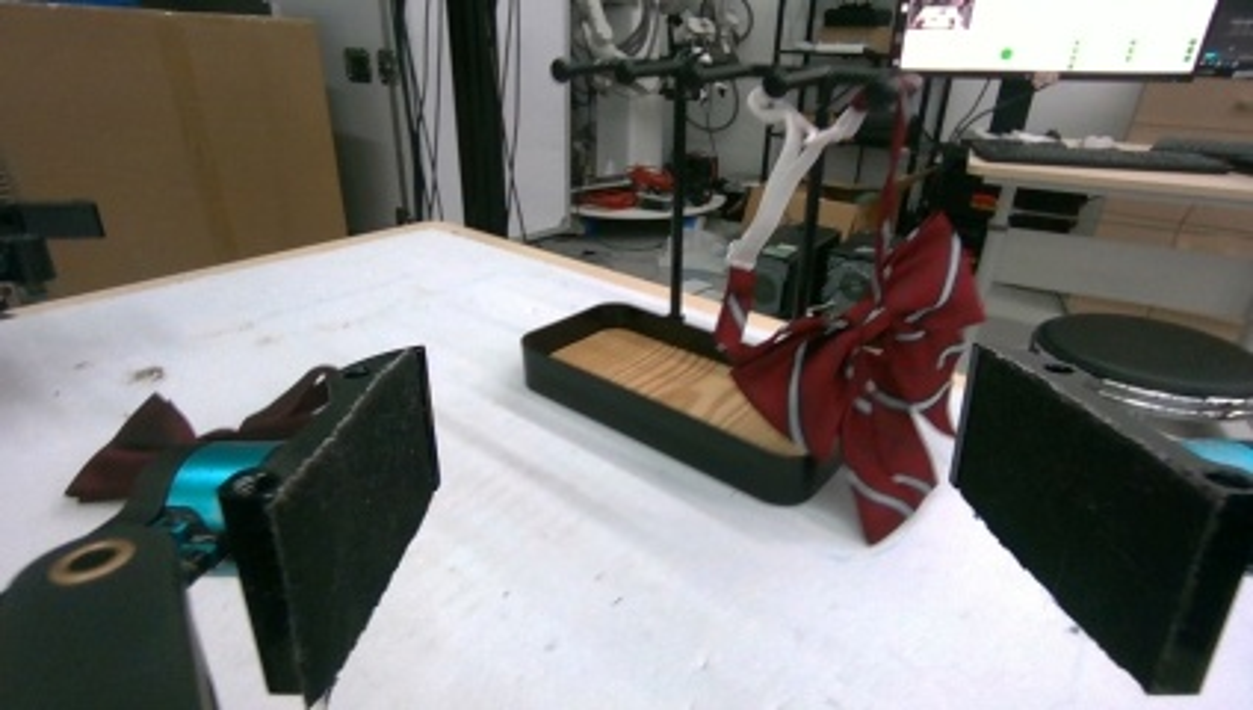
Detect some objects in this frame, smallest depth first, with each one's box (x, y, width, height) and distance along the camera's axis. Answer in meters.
1. white plastic hook: [727, 86, 139, 183], 0.284 m
2. red striped bow tie: [715, 213, 269, 331], 0.288 m
3. black jewelry stand: [523, 56, 319, 450], 0.395 m
4. black round stool: [1031, 314, 222, 109], 0.944 m
5. black keyboard: [972, 139, 257, 36], 1.315 m
6. large cardboard box: [0, 6, 346, 290], 1.625 m

